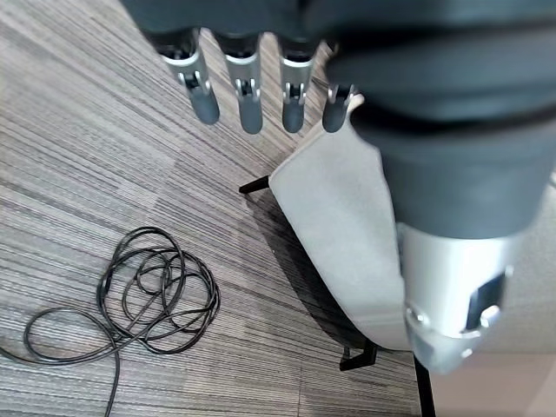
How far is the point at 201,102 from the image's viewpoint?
0.422ft

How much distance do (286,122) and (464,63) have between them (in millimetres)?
115

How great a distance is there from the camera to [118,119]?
1.949 feet

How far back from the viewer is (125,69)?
2.131 feet

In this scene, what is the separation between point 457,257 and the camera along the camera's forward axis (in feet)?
0.286

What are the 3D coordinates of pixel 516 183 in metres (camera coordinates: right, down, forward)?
(0.057, -0.010, 0.067)

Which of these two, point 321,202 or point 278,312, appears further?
point 278,312

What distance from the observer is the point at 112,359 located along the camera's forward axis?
0.447 meters

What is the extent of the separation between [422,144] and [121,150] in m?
0.647

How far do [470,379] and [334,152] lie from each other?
105.1cm

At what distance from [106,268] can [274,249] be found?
0.423 m

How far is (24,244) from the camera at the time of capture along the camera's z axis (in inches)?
16.36

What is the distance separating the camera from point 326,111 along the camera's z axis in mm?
138

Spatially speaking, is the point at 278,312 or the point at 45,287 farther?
the point at 278,312

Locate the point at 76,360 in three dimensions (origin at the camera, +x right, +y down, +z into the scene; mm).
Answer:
(-312, 207, 412)

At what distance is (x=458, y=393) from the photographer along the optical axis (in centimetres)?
101.5

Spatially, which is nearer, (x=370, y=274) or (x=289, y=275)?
(x=370, y=274)
